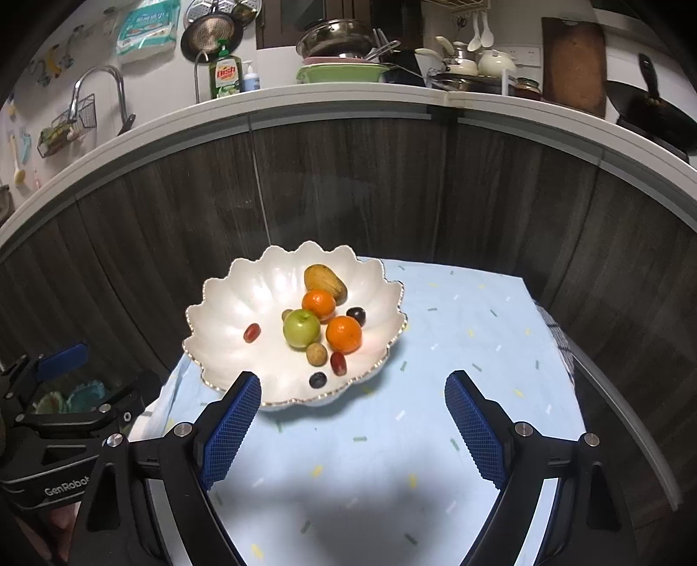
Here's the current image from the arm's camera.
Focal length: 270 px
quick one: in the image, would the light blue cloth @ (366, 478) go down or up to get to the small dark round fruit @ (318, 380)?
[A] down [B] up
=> B
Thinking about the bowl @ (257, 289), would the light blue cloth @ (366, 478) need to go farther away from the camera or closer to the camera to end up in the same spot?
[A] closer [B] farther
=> B
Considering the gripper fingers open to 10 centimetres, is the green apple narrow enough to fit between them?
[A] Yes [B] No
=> A
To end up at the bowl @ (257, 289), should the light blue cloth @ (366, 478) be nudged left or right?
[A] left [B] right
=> A
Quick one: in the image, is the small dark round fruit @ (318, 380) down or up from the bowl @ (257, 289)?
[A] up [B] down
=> B
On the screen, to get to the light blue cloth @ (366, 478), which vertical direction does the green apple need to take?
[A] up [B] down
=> B
